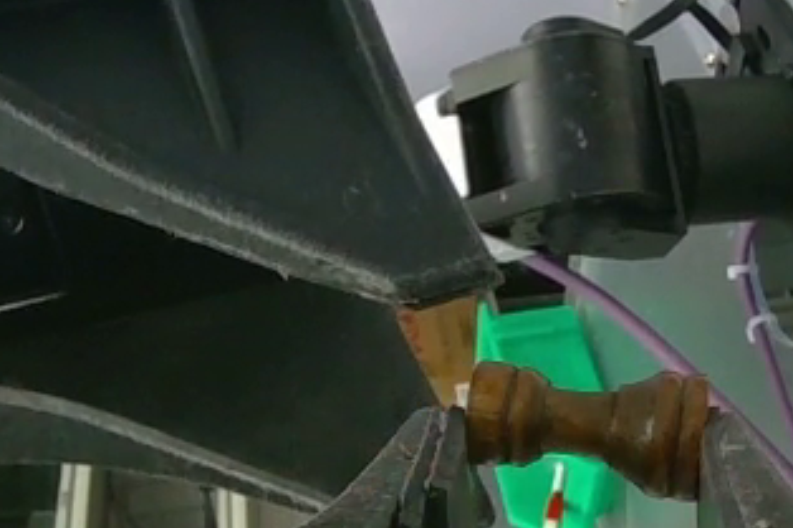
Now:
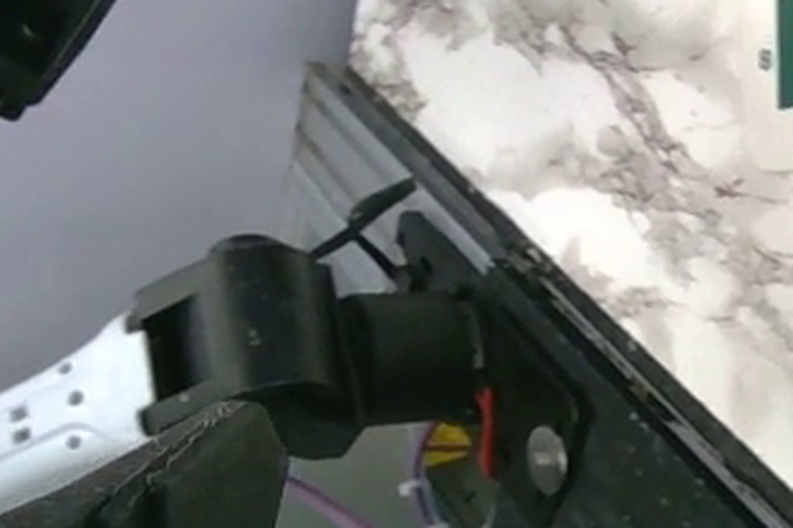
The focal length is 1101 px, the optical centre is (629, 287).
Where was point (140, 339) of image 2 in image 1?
[454, 124]
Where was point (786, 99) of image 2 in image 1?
out of view
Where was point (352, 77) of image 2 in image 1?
out of view
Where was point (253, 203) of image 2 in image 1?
out of view
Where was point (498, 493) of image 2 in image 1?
out of view
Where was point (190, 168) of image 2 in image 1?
out of view
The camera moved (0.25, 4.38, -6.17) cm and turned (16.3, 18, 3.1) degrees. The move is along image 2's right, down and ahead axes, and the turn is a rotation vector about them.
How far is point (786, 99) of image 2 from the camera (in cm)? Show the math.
In image 1: out of view, so can't triangulate
Depth ≈ 35.8 cm
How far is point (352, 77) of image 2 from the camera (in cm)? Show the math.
In image 1: out of view, so can't triangulate
Depth ≈ 67.9 cm
